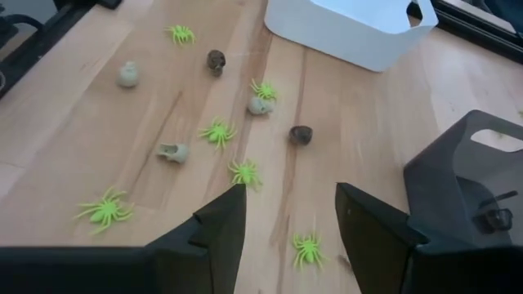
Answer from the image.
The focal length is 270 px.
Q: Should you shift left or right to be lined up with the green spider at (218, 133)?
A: left
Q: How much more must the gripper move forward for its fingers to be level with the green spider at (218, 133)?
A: about 12.6 centimeters
